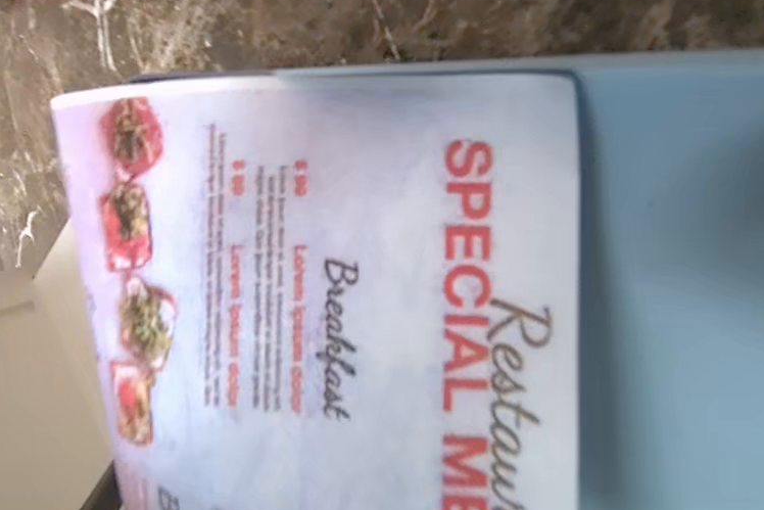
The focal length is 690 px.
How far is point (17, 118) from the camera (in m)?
0.453
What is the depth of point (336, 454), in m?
0.130
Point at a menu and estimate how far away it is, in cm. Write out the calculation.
Position in the image: (330, 233)
Edges: (113, 437), (576, 437)
Size in the image = 576 - 113 = 463 px
Actual size ≈ 9.3 cm
Distance from the camera = focal length · actual size / size in the image = 690 · 9.3 / 463 = 13.9 cm
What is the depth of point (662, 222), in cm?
12.0
